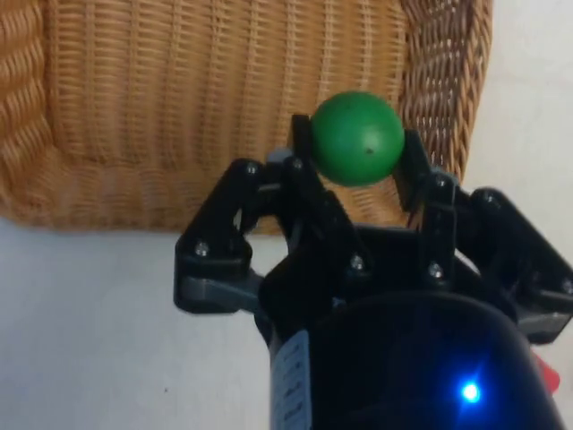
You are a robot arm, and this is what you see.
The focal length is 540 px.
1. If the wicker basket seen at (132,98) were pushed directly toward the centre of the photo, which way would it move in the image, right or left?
right
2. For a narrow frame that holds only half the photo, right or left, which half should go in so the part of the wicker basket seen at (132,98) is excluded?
right
